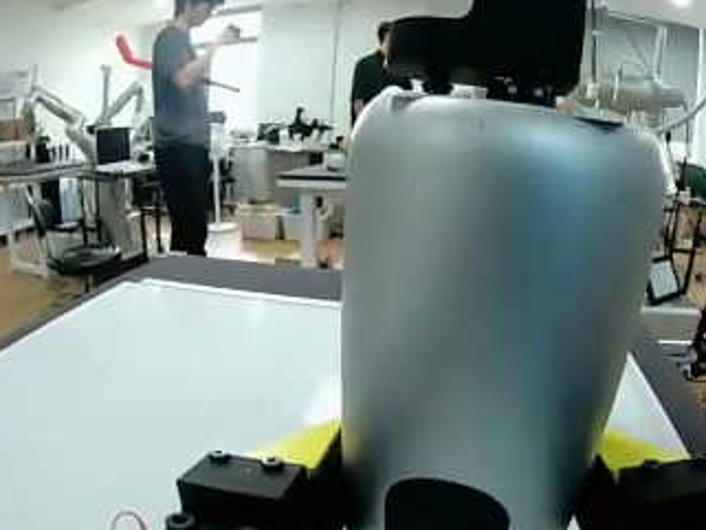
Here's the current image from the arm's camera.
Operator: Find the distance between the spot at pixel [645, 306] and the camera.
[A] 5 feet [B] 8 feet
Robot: A
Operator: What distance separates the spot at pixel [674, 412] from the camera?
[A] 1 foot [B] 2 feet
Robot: A
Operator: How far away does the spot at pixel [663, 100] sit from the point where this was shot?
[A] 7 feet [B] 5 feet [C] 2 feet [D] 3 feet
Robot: B
